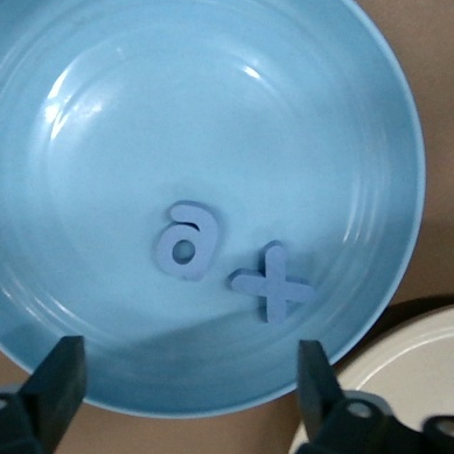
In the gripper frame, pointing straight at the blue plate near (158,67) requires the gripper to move up.
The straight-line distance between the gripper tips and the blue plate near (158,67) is 11.9 cm.
